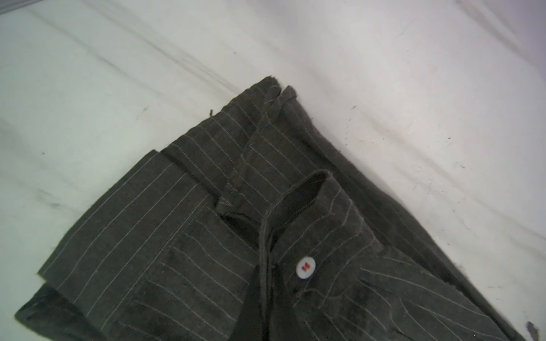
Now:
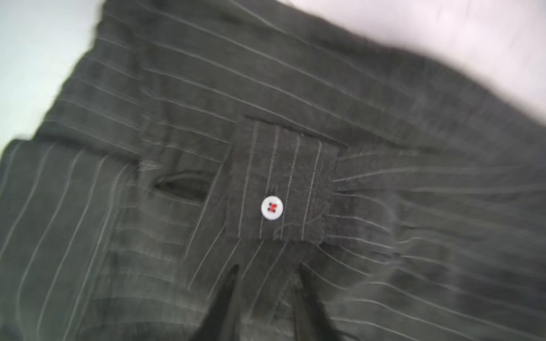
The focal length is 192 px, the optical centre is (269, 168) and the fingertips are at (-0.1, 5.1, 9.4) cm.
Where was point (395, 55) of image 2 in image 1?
[386, 199]
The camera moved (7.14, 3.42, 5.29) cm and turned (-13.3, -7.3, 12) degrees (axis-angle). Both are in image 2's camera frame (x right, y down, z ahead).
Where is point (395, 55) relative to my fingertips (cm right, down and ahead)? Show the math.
Match in image 1: (386, 199)
Lens distortion: small, but non-square pixels can throw off triangulation
Depth ≈ 12.2 cm
Right of the camera ≈ 8.1 cm
Down from the camera ≈ -6.7 cm
From the fingertips = (right, down, depth) − fingertips = (8.1, -6.7, 12.2) − (-0.1, 5.1, 9.4) = (8.2, -11.8, 2.8) cm
Would closing now pinch that exact spot? no
